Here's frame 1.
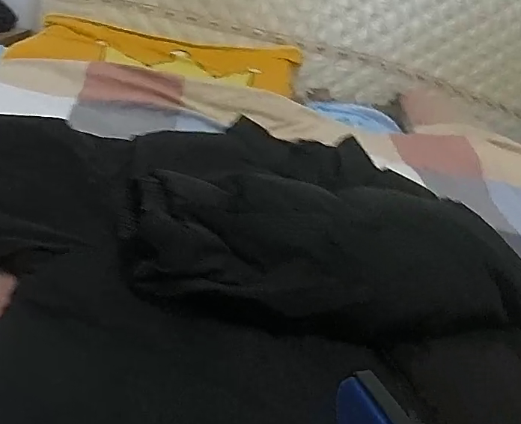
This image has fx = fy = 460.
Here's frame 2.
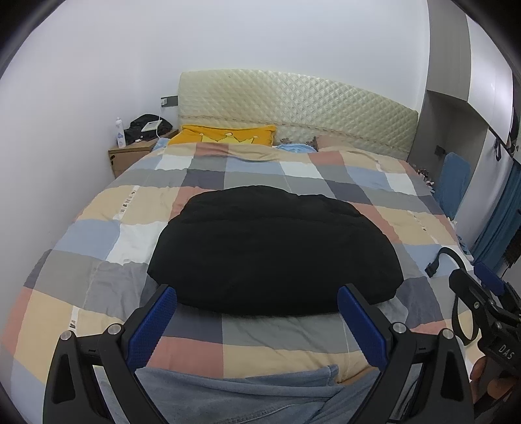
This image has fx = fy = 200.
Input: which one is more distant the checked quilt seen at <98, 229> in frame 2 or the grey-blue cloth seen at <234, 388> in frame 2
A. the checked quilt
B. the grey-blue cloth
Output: A
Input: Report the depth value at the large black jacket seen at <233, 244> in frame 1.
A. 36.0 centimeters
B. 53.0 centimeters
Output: A
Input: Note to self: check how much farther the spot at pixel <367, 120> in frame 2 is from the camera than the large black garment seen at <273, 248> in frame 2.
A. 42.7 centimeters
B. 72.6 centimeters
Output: B
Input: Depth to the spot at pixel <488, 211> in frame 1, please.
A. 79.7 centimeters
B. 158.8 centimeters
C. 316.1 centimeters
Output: A
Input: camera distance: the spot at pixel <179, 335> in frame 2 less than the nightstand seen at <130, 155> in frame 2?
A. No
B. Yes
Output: B
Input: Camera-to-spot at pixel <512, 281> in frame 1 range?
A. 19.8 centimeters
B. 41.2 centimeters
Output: B
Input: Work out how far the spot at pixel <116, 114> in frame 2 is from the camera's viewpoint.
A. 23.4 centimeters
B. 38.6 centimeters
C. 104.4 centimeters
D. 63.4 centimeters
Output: C
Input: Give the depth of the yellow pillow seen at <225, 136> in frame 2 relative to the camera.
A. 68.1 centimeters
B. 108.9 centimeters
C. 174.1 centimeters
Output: B
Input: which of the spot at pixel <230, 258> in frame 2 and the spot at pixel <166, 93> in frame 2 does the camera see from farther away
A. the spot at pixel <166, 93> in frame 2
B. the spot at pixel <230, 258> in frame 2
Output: A
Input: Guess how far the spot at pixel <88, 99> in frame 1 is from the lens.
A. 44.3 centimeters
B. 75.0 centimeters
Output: B
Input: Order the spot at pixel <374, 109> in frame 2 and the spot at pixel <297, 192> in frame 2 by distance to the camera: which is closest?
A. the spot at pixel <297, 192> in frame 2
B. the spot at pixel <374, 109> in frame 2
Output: A
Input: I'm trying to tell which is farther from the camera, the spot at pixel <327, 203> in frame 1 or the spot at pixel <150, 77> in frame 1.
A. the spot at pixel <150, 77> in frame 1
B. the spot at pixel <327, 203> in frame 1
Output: A
